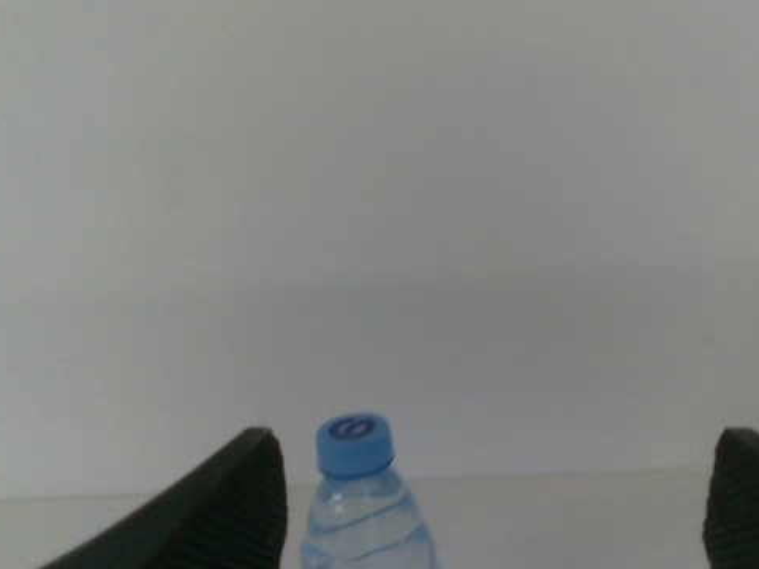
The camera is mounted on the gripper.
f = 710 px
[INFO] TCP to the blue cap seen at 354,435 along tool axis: 6.1 in.
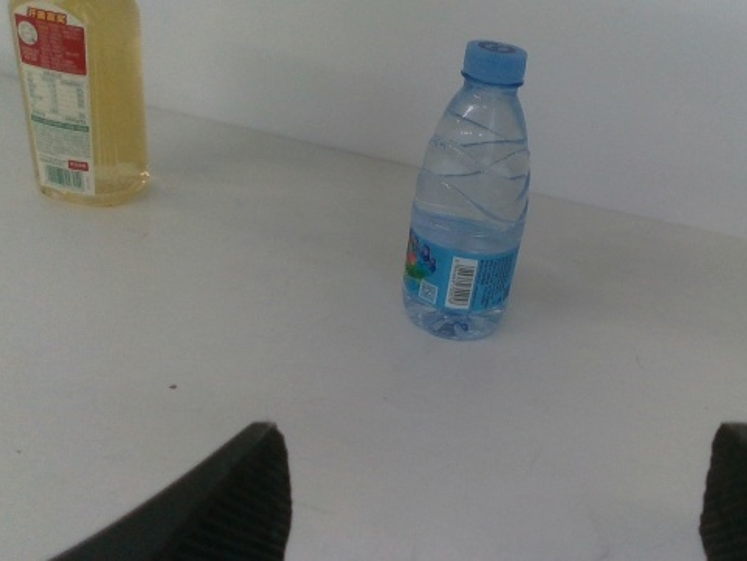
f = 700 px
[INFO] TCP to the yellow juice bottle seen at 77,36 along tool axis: 13.4 in.
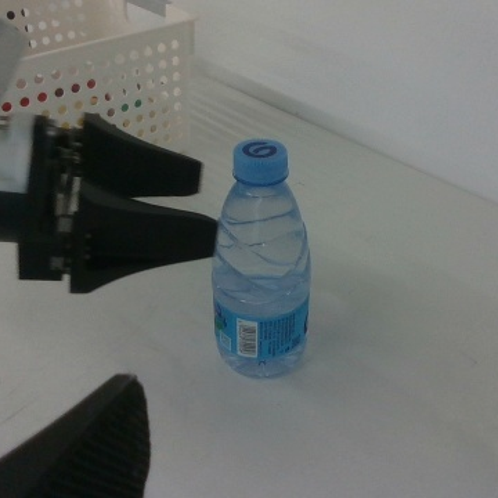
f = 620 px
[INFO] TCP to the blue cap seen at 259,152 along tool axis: 9.6 in.
